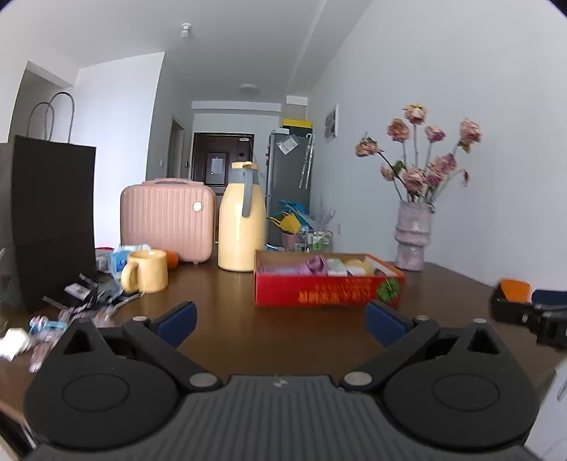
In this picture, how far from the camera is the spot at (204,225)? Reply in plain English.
About 0.75 m from the camera.
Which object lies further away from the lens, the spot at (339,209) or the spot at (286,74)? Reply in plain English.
Probably the spot at (286,74).
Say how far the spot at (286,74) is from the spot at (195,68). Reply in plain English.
About 1.26 m, straight-line.
